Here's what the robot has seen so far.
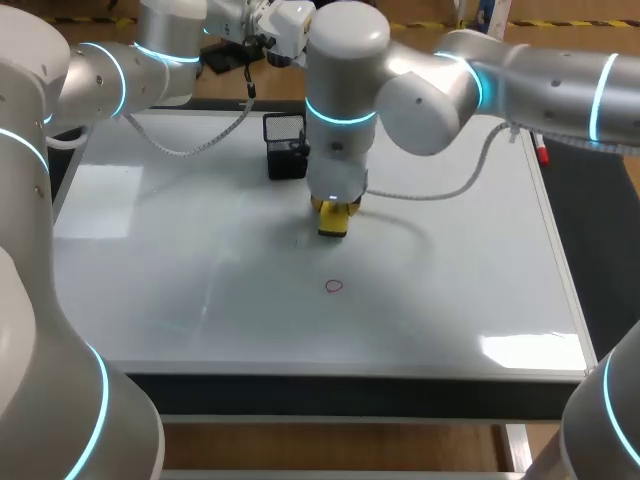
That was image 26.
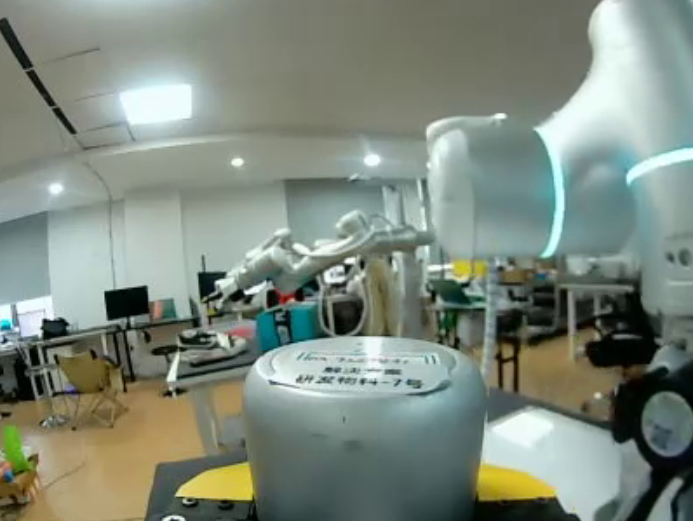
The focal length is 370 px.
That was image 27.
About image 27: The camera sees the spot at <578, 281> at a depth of 3.04 m.
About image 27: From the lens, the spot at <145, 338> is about 3.96 m away.
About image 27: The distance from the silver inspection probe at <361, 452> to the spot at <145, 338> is 4.70 m.
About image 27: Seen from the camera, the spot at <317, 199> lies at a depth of 5.26 m.
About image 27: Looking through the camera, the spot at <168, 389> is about 3.67 m away.
